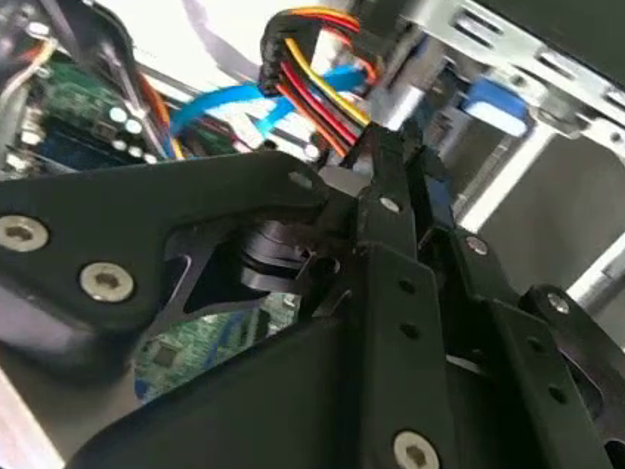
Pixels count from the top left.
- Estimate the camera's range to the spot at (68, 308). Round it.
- 7 centimetres
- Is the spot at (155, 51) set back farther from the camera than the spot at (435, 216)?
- yes
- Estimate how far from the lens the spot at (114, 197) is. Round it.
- 9 centimetres
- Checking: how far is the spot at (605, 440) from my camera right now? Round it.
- 10 centimetres
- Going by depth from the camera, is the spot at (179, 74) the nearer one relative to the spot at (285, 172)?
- no
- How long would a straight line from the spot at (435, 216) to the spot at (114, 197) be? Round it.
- 7 centimetres
